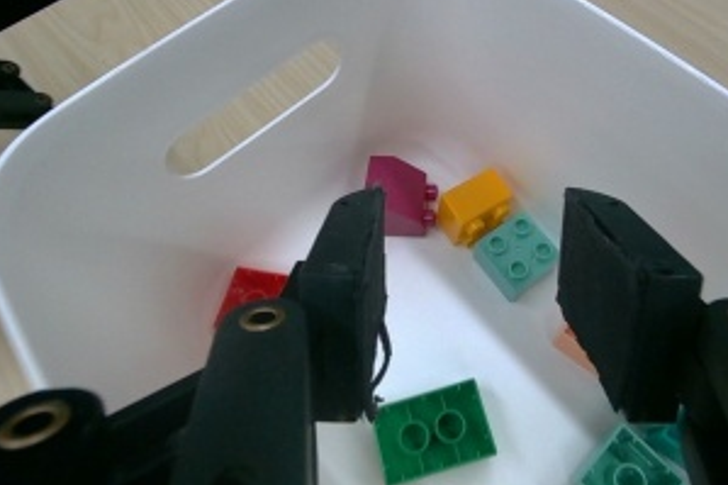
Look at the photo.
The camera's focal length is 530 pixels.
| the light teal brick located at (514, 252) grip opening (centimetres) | 3.8 |
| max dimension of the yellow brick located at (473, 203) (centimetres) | 4.1 |
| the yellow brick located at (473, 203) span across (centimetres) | 2.7 |
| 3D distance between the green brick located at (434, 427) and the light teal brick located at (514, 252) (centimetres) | 9.2 |
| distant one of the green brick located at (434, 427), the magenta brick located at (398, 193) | magenta brick |
